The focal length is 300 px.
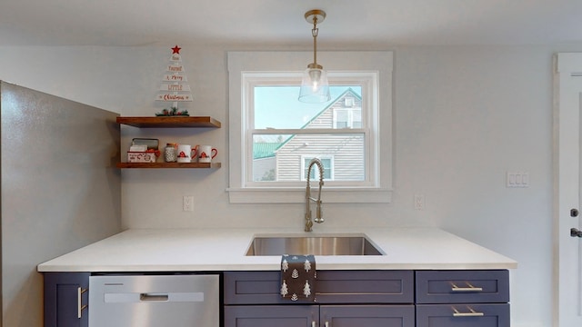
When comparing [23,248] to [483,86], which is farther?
[483,86]

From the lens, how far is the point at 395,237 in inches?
73.6

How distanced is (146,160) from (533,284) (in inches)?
110

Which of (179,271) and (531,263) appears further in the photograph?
(531,263)

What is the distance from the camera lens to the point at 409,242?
1.76m

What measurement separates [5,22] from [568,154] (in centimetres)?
371

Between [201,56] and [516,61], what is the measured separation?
7.31ft

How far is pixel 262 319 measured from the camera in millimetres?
1400

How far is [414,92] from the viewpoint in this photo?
213 cm

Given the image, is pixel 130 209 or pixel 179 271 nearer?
pixel 179 271

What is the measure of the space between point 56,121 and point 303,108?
1478 millimetres

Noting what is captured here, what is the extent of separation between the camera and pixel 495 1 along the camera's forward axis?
5.19 feet

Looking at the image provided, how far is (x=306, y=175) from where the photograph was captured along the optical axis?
2223mm

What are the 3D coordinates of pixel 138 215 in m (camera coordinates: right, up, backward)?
(-1.08, -0.37, -2.12)

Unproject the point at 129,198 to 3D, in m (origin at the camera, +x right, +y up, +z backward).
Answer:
(-1.14, -0.25, -2.12)

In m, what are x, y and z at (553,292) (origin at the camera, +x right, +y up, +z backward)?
(1.85, -0.92, -2.12)

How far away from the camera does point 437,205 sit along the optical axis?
7.02ft

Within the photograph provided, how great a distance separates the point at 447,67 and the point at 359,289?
65.5 inches

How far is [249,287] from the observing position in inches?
55.3

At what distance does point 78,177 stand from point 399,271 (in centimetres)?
176

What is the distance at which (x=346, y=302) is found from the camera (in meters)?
1.40
